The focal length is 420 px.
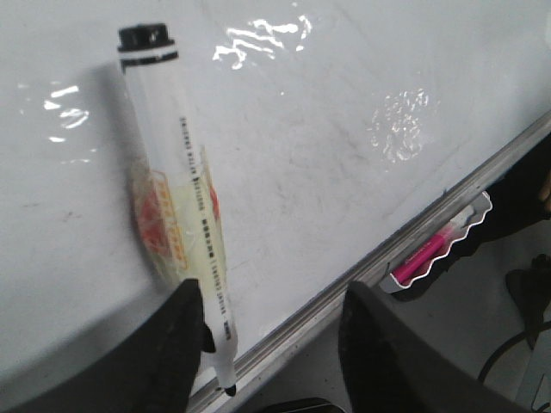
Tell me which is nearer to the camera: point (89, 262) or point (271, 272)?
point (89, 262)

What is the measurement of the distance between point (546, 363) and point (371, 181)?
34.3 centimetres

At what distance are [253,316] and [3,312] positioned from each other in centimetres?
10.3

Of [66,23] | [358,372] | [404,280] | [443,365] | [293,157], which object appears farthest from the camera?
[404,280]

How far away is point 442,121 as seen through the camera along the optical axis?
27.4cm

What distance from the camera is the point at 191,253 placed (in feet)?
0.439

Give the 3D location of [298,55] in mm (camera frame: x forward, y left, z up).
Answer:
(180, -9, 57)

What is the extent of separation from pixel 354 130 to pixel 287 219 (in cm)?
5.9

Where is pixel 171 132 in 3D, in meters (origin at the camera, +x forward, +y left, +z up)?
(0.118, 0.029, 0.016)

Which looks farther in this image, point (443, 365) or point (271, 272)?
point (271, 272)

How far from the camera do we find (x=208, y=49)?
0.497 feet

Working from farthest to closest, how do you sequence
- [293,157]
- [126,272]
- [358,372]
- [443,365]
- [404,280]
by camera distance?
[404,280] > [293,157] > [126,272] > [358,372] > [443,365]

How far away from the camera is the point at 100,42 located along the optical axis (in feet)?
0.420

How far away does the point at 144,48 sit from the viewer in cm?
11.0

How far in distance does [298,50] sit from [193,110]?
2.22 inches

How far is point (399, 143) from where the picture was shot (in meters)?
0.246

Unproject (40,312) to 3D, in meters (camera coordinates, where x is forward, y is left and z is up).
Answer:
(0.134, 0.074, -0.039)

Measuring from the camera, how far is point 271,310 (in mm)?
205

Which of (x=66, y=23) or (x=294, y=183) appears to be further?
(x=294, y=183)

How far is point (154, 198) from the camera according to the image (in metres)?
0.137

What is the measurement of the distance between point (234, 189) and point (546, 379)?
0.437 m

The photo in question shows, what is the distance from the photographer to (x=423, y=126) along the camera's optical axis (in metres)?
0.260

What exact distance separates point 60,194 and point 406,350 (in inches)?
4.19
